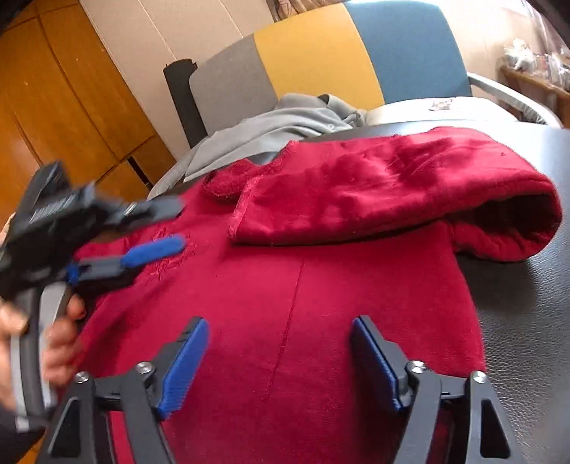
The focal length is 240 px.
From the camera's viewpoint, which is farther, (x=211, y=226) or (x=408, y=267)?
(x=211, y=226)

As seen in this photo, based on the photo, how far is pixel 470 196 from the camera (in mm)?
101

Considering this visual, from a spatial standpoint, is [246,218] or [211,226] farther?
[211,226]

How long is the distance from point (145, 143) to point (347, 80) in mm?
1181

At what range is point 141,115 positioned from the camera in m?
1.149

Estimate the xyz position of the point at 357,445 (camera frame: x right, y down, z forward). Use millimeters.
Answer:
(31, 87, 63)

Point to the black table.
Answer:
[528, 312]

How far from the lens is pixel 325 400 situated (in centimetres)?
8.5

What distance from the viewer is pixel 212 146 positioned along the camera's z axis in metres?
0.770

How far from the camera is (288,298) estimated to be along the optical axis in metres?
0.137

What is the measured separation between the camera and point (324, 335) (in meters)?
0.111

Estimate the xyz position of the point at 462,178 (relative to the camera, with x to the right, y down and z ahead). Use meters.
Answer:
(0.103, -0.034, 0.105)

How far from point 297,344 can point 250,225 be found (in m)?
0.105

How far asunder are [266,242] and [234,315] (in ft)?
0.203

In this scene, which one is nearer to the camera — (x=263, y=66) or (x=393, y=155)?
(x=393, y=155)

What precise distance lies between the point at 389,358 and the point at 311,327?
0.051m

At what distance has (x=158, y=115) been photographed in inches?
46.93

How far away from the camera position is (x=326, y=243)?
160mm
